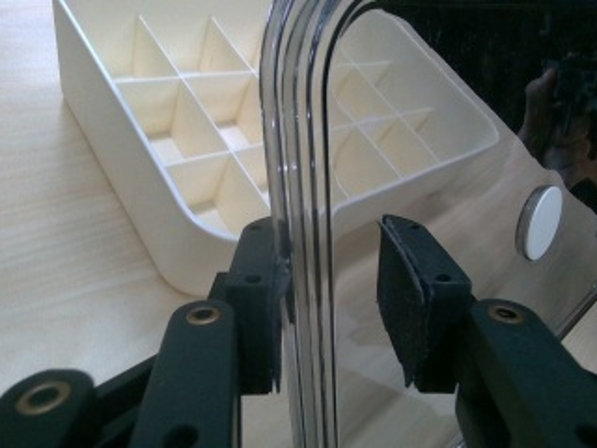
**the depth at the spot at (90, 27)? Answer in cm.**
25.3 centimeters

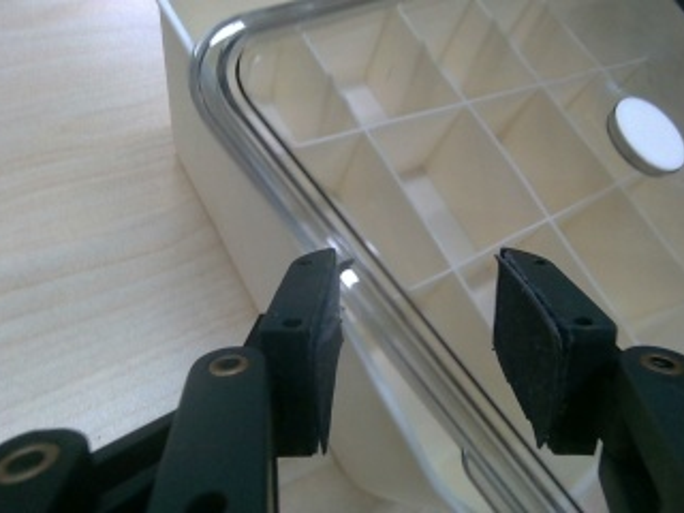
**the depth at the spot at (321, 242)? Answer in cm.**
9.6 centimeters

